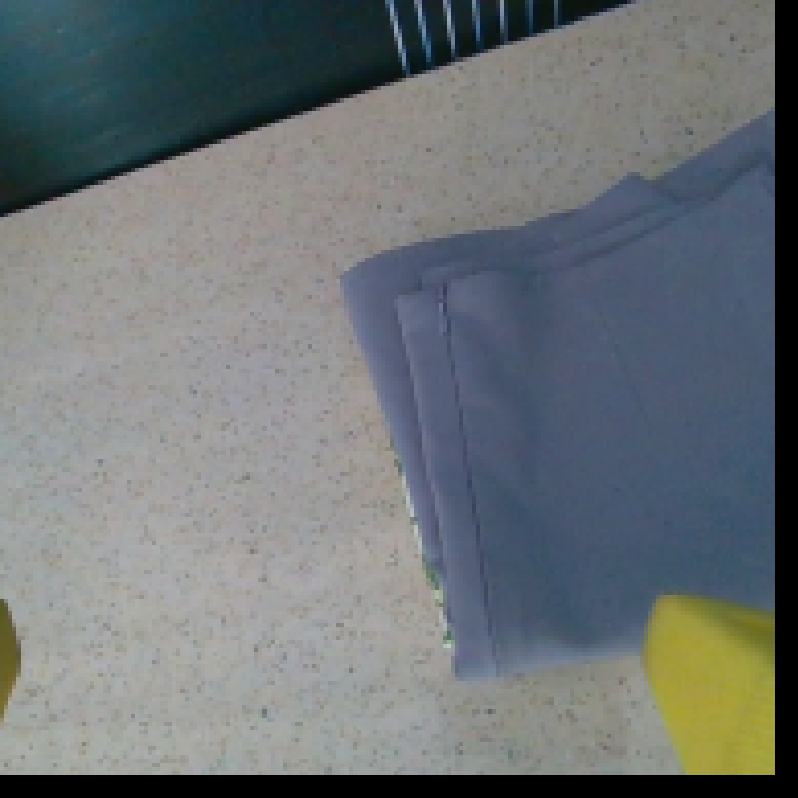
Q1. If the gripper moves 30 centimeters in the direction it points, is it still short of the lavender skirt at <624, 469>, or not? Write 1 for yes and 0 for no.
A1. 0

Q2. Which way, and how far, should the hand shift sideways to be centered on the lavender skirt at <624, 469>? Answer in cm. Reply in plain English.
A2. In the left-right direction, the lavender skirt at <624, 469> is displaced from the claw by 12.6 centimeters to the right.

